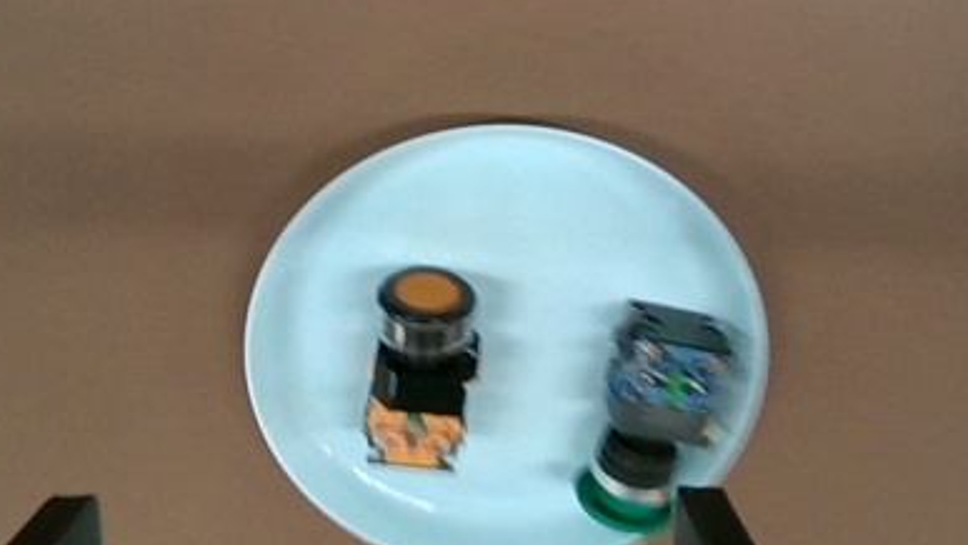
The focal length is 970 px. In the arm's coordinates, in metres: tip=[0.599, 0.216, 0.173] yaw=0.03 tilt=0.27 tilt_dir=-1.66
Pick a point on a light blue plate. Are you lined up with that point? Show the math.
Light blue plate: at (561, 226)
Where the gripper would land: (440, 144)
Error right in the picture: about 0.042 m
Error up in the picture: about -0.033 m
Picture right, in the arm's axes = (cos(yaw), sin(yaw)) = (cos(0.03), sin(0.03)) = (1.000, 0.030)
Picture up, in the arm's axes = (-sin(yaw), cos(yaw)) = (-0.030, 1.000)
Move = error right * picture right + error up * picture up = 0.042 * (1.000, 0.030) + (-0.033) * (-0.030, 1.000) = (0.043, -0.032) m
Target = tip + move = (0.599, 0.216) + (0.043, -0.032) = (0.642, 0.184) m
Distance to move = sqrt(0.043^2 + (-0.032)^2) = 0.054 m
Lined up (within 0.02 m)? 0.054 >= 0.02, so no
